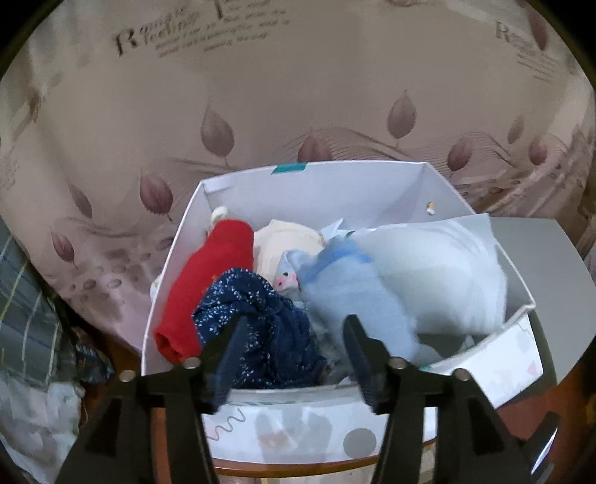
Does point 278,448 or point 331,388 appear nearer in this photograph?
point 331,388

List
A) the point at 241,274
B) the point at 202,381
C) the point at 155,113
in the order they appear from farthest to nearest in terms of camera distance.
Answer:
the point at 155,113
the point at 241,274
the point at 202,381

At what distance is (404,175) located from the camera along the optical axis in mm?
262

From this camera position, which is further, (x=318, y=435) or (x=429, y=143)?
(x=429, y=143)

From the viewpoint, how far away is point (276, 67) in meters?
0.23

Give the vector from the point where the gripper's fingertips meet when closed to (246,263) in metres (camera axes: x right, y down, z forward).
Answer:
(-0.037, -0.030, 0.045)

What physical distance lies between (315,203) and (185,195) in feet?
0.82

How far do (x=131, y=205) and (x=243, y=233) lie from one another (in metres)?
0.30

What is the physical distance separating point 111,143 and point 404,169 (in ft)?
1.44

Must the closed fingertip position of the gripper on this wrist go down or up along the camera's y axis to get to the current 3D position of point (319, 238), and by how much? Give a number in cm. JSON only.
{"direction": "up", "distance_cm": 5.6}

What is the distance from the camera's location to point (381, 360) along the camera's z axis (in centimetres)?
7.7

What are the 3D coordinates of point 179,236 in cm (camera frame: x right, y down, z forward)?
(-10.1, -1.8, 18.4)

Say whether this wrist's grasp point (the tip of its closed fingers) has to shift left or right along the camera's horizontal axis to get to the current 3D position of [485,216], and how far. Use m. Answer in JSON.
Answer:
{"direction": "right", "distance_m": 0.182}

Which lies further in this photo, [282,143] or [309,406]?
[282,143]

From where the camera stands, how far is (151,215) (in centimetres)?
36.9

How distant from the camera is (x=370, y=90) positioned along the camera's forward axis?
0.26 metres

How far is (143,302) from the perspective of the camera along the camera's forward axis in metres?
0.45

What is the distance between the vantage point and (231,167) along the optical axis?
0.35 m

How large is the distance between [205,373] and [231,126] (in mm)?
330

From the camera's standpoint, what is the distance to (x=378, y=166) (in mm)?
253

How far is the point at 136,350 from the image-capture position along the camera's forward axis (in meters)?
0.45

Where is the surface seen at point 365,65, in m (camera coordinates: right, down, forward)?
(0.098, -0.263, 0.222)

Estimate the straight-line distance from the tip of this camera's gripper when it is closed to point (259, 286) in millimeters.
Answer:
28

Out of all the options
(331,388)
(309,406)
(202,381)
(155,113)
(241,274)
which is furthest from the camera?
(155,113)

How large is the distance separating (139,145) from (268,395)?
382mm

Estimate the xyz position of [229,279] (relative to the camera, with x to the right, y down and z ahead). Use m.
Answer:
(-0.038, 0.014, 0.132)

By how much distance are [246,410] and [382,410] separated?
0.557ft
